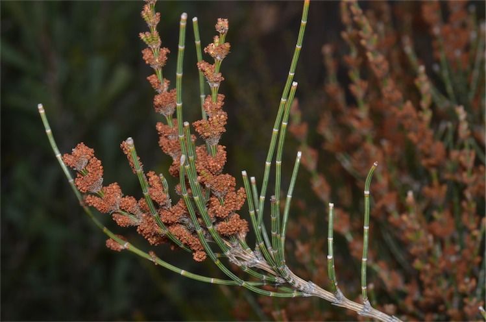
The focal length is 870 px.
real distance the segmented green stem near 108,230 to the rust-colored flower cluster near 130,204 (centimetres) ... 1.0
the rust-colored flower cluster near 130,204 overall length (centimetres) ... 3.3
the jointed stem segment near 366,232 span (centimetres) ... 2.7
